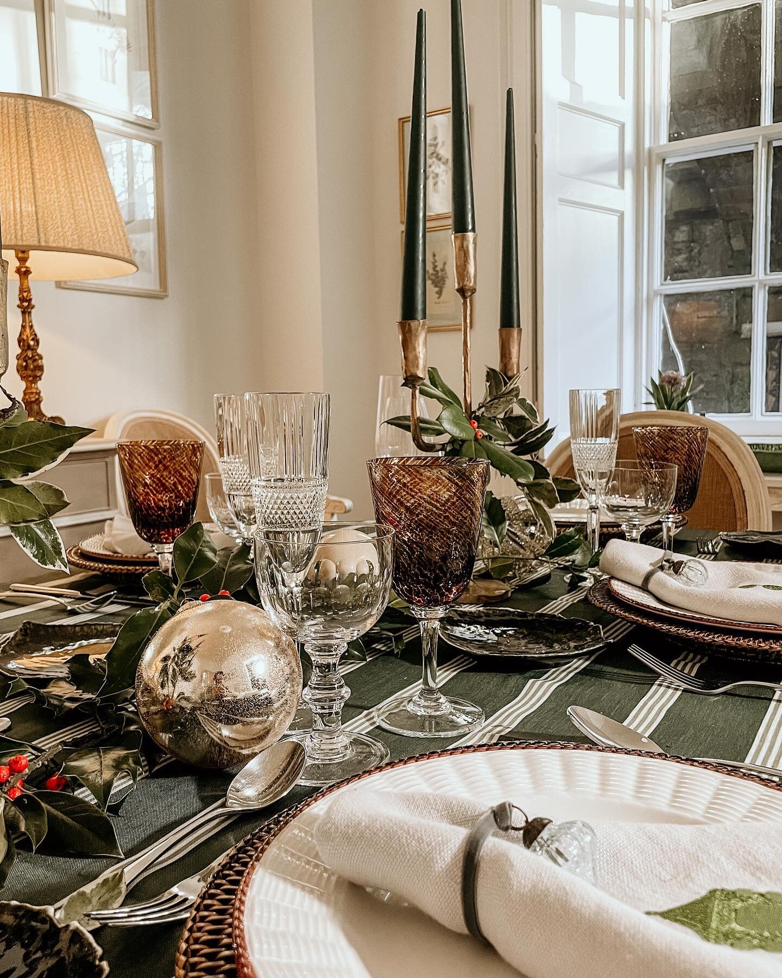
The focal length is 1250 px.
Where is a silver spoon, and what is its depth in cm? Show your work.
Position in the image: (237, 799)
Edges: (57, 919), (303, 750)
Size in the image = sqrt((303 - 57)^2 + (919 - 750)^2) = 298 px
Physical size: about 15.3 cm
Distance from the camera = focal length * physical size / size in the image = 1250 * 15.3 / 298 = 64.2 cm
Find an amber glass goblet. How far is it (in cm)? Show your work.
Position in the image: (429, 571)
Edges: (429, 458), (429, 735)
Size in the image = 735 - 458 = 277 px
Physical size: about 16.5 cm
Distance from the camera = focal length * physical size / size in the image = 1250 * 16.5 / 277 = 74.5 cm
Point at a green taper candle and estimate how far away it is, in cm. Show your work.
Position in the image: (416, 192)
Edges: (414, 318), (420, 10)
Size in the image = sqrt((420 - 414)^2 + (318 - 10)^2) = 308 px
Physical size: about 21.5 cm
Distance from the camera = focal length * physical size / size in the image = 1250 * 21.5 / 308 = 87.3 cm
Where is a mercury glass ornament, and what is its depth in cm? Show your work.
Position in the image: (218, 683)
Edges: (169, 753), (265, 612)
Size in the image = sqrt((265 - 169)^2 + (753 - 612)^2) = 171 px
Physical size: about 9.1 cm
Distance from the camera = focal length * physical size / size in the image = 1250 * 9.1 / 171 = 66.5 cm
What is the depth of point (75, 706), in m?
0.737
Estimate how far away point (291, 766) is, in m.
0.654
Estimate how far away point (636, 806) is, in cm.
57.0
